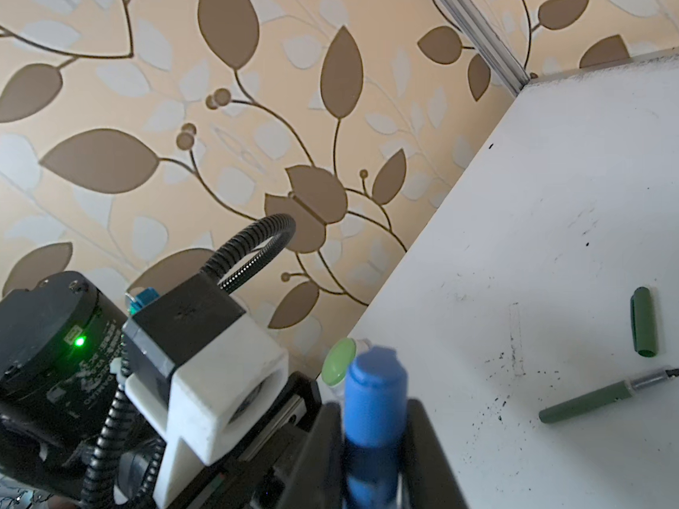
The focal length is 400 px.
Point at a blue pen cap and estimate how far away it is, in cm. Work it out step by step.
Position in the image: (375, 375)
Edges: (346, 395), (406, 398)
Size in the image = sqrt((406 - 346)**2 + (398 - 395)**2) = 60 px
Real size ~ 1.2 cm
Depth = focal length * real size / size in the image = 400 * 1.2 / 60 = 8.0 cm
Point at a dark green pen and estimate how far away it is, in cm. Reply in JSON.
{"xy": [620, 390], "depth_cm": 32.2}
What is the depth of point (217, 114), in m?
0.669
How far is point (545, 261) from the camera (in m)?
0.475
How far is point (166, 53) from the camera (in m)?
0.634
